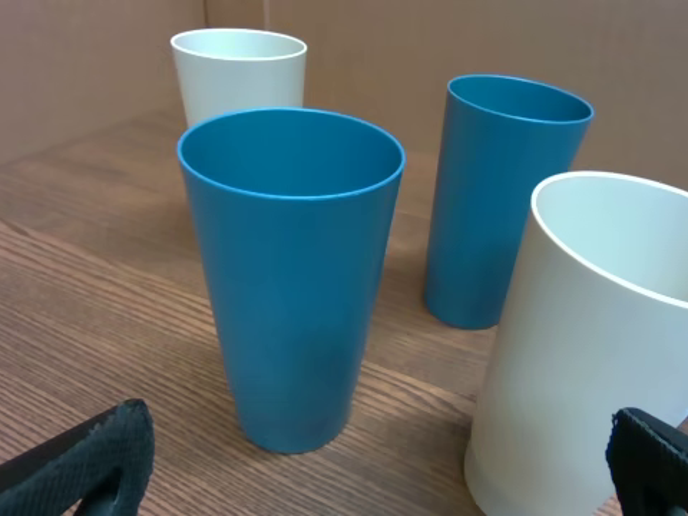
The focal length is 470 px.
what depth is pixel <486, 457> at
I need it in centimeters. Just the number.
22.0

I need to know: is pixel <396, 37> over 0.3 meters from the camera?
yes

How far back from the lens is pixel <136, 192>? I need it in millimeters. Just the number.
488

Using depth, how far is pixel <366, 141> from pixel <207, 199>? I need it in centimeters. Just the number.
8.4

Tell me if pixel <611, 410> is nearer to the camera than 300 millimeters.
yes

